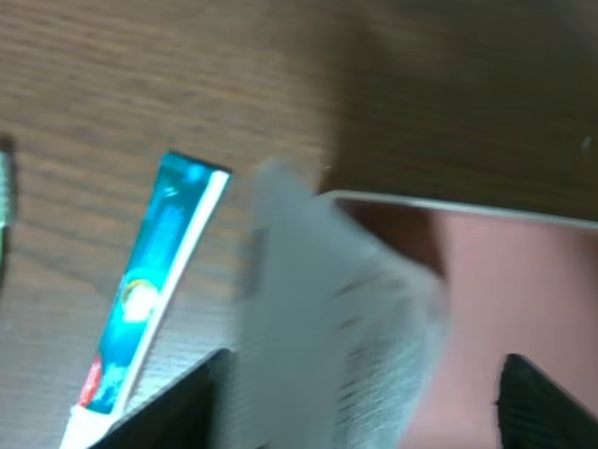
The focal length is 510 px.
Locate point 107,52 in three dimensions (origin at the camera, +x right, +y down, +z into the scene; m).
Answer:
(-0.093, -0.085, 0.261)

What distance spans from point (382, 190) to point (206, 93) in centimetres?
10.2

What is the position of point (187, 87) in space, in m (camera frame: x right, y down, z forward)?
(-0.055, -0.069, 0.262)

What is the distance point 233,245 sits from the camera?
0.266 meters

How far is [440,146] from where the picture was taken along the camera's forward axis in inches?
10.49

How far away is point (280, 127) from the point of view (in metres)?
0.264

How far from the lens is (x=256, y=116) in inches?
10.38

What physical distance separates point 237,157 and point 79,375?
0.131 m

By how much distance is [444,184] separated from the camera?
0.267 meters

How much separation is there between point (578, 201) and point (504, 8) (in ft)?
0.380

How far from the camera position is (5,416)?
0.869ft

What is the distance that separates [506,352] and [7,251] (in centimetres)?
25.9

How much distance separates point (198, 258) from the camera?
10.43 inches

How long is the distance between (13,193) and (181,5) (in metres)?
0.122

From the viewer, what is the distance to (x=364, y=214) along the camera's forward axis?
265 millimetres

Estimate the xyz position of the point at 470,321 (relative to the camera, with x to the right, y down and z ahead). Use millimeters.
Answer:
(93, 53, 269)

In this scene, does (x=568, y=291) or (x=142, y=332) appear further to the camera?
(x=568, y=291)

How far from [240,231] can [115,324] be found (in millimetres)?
71

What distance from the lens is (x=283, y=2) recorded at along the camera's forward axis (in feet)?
0.860
